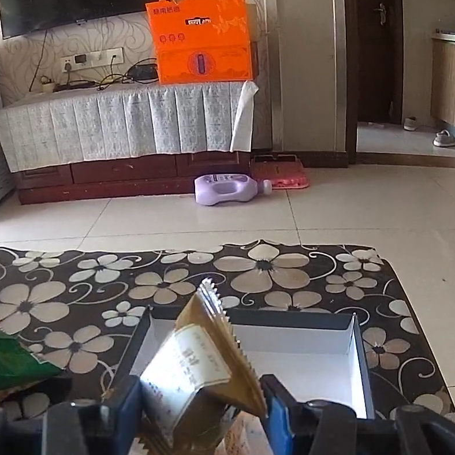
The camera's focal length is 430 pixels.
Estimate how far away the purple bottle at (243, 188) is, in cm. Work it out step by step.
Physical size ~ 32.7 cm
Endpoints: (195, 190), (271, 187)
Size in the image = sqrt((271 - 195)**2 + (190 - 187)**2) = 76 px
Depth = focal length * physical size / size in the image = 430 * 32.7 / 76 = 185.0 cm
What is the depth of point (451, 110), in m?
2.594
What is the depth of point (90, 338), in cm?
39.0
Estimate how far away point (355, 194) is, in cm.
178.8
